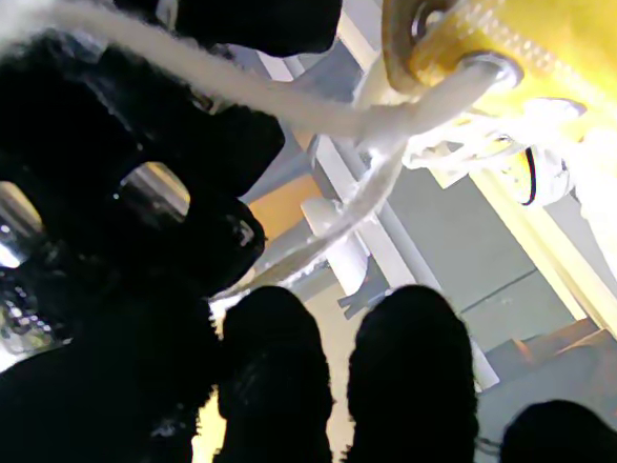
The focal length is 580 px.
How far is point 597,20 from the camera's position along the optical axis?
0.305ft

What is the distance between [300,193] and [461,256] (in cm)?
21.6

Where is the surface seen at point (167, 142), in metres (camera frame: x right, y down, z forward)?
(-0.025, -0.015, 0.105)

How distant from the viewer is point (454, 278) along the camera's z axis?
58.2cm

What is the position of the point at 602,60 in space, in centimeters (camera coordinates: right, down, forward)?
(4.6, -2.6, 9.7)

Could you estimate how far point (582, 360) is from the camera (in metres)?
0.50

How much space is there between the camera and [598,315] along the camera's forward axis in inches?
19.82

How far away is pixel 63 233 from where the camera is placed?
0.09 m

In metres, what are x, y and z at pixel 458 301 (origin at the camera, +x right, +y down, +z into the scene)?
(0.147, 0.071, 0.570)

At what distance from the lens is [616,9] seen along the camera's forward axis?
9.1 cm

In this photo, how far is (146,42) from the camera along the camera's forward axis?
94 mm

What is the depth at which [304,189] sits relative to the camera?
2.326 ft

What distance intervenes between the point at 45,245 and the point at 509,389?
0.50 m

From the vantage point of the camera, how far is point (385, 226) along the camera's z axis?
25.37 inches
